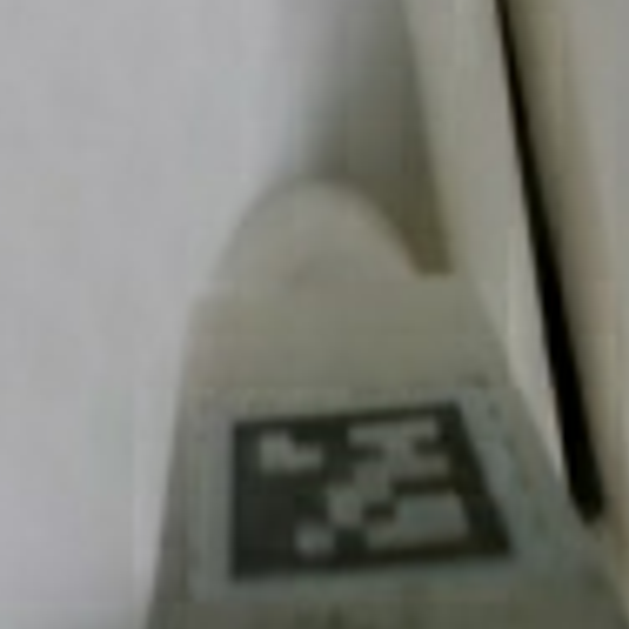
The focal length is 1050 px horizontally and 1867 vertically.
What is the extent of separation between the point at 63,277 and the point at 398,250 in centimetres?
4.3

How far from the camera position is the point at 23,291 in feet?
0.450

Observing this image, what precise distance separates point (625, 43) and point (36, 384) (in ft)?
0.254

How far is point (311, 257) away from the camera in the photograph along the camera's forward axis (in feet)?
0.425

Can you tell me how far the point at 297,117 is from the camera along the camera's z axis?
5.36 inches

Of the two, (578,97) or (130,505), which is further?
(130,505)

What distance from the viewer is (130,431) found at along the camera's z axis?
0.141 metres

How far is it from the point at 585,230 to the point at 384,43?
3.2 centimetres

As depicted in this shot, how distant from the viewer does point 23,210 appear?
136 millimetres

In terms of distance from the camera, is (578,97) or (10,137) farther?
(10,137)

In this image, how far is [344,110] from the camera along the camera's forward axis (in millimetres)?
136

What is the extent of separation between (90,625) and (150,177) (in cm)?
3.6

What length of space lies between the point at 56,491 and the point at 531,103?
0.226 feet

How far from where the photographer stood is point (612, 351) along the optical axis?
0.116 meters

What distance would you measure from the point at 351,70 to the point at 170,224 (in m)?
0.026

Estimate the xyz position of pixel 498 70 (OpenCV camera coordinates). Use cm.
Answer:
(2.0, -1.5, 11.6)

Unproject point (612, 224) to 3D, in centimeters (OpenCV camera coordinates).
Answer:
(3.2, -0.5, 11.4)

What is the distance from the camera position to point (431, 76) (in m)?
0.135

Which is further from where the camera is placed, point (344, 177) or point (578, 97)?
point (344, 177)

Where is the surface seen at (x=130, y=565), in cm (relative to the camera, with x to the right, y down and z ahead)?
(-2.5, 1.9, 14.3)

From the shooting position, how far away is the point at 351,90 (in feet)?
0.447
